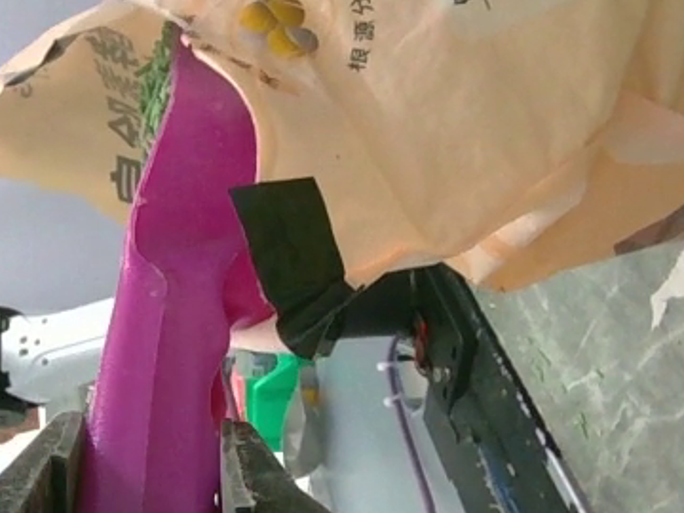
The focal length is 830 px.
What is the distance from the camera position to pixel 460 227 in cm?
19.4

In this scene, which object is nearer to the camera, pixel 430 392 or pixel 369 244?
pixel 369 244

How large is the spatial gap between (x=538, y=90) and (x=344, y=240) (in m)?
0.06

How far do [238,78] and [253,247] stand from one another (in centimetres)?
3.9

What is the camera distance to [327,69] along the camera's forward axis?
18.3 centimetres

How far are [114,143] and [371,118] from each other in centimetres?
7.0

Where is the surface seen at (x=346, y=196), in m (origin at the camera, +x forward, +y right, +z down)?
(0.180, 0.000, -0.012)

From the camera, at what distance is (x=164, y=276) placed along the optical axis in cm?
15.6

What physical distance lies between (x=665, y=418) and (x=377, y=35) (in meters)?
0.24

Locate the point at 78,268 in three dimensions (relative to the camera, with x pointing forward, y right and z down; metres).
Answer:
(0.899, -0.297, 0.013)

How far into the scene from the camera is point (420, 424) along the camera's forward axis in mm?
649

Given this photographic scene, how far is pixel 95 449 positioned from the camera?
121 mm

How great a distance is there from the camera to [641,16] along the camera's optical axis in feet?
0.68

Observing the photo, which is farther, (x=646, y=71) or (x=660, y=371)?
(x=660, y=371)

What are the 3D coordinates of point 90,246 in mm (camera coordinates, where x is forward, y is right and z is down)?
(883, -278, -12)

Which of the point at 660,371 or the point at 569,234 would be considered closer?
the point at 569,234

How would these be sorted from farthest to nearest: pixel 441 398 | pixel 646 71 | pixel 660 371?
1. pixel 441 398
2. pixel 660 371
3. pixel 646 71

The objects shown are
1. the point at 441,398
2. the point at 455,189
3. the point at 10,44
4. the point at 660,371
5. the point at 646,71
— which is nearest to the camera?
the point at 455,189

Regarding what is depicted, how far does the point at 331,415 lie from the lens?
0.97 m

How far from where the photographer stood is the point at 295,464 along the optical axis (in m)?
1.03

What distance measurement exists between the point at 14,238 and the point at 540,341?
616mm

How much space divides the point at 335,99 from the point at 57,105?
0.07m

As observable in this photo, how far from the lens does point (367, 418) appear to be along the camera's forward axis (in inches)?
32.09
